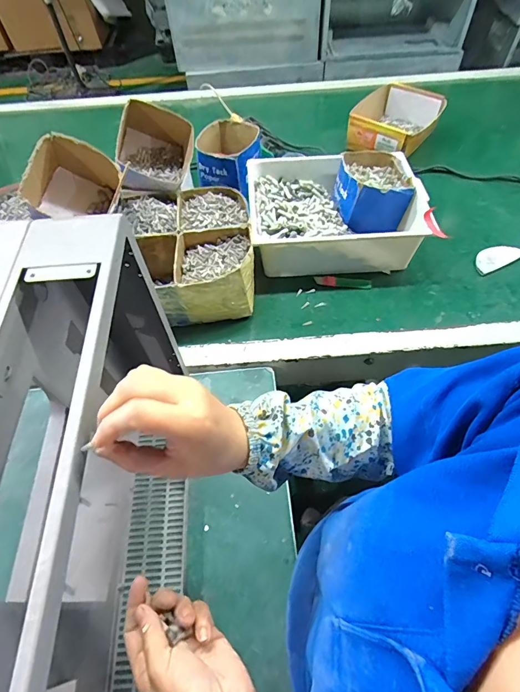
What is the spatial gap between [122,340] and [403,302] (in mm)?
544

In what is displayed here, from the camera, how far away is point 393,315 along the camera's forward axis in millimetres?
770

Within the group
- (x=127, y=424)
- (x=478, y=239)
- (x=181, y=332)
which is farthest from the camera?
(x=478, y=239)

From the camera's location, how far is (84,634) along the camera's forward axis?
16.70 inches

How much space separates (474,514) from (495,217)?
0.891m

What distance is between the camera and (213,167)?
91.7 centimetres

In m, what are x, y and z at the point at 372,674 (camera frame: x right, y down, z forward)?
(0.063, 0.185, 0.219)

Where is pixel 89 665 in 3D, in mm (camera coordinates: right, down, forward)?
(-185, 347, 425)

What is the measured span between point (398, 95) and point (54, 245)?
3.557ft

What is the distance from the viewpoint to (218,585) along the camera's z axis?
1.763 feet

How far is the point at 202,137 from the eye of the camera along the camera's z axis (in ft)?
3.167

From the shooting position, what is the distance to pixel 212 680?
28.1cm

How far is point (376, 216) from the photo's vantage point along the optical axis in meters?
0.841

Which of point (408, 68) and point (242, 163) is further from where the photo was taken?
point (408, 68)

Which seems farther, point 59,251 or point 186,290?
point 186,290

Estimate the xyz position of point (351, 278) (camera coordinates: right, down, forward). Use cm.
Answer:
(19.1, -14.1, 81.9)

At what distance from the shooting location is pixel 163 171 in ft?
2.783

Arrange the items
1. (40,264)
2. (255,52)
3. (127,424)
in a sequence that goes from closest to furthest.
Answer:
(127,424)
(40,264)
(255,52)

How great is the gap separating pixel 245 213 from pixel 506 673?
0.726 m

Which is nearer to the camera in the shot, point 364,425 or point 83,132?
point 364,425

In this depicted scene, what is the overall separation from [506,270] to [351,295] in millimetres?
341

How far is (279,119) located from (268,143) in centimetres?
36.3

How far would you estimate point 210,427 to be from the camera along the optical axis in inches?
10.34
